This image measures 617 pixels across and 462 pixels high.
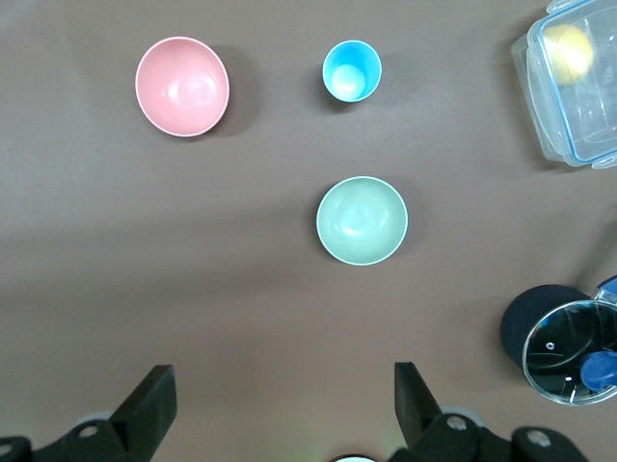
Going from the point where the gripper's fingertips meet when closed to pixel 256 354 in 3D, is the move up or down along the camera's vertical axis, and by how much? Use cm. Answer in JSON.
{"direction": "down", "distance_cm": 15.8}

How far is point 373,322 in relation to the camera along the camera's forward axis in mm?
641

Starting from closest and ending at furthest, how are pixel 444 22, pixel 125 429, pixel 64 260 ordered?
pixel 125 429 < pixel 444 22 < pixel 64 260

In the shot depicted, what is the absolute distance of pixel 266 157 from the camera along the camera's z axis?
1.942ft

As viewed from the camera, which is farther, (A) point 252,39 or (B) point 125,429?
(A) point 252,39

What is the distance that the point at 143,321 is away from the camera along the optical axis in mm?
660

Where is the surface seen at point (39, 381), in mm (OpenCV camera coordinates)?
(-511, 281, 694)

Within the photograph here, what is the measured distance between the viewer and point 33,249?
641mm

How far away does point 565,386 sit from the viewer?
0.565m

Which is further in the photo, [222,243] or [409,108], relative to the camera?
[222,243]

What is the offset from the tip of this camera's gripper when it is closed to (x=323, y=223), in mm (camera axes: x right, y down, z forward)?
(31, -73, 422)

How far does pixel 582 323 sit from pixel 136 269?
2.372 feet

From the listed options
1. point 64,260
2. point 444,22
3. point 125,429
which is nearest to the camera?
point 125,429

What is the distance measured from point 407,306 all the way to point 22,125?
699mm

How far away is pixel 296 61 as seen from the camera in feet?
1.836

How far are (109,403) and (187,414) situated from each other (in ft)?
0.492

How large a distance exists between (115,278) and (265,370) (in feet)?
1.015

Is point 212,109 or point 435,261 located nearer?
point 212,109

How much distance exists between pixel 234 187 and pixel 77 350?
16.84 inches

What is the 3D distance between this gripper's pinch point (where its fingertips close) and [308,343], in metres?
0.509

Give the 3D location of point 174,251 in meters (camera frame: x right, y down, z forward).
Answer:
(-0.230, 0.033, 0.631)

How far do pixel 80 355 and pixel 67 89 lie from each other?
1.524ft

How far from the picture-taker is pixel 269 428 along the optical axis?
0.693m

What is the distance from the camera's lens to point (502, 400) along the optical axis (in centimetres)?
66.1

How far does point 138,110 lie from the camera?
0.585 metres

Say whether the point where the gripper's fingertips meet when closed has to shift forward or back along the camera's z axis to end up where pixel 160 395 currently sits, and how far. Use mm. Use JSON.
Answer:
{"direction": "back", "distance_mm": 29}

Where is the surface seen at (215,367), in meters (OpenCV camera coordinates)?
(-0.172, 0.244, 0.672)
